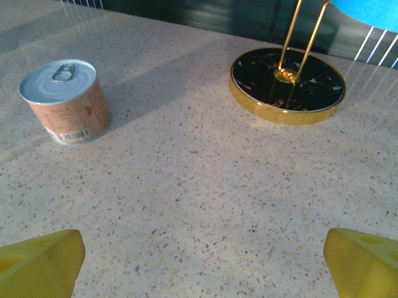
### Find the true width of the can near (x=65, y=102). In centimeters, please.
7.0 cm.

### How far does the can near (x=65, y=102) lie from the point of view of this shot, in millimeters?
229 mm.

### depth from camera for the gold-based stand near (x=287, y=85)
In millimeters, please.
319 mm.

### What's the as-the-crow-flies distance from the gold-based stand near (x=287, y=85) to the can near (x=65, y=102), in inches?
10.3 in.

